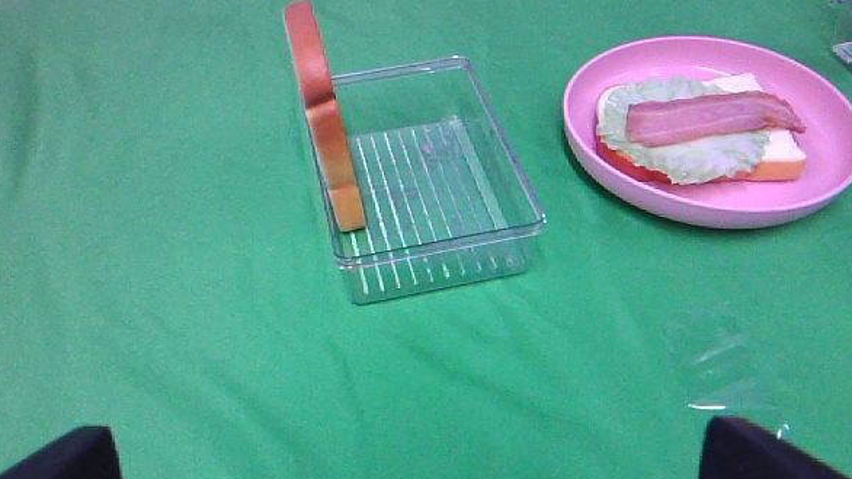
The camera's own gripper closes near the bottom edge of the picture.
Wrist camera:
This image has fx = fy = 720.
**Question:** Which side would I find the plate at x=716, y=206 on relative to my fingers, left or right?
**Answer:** I'm going with right.

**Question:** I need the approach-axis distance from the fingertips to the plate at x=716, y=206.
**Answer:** That'd be 35.0 centimetres.

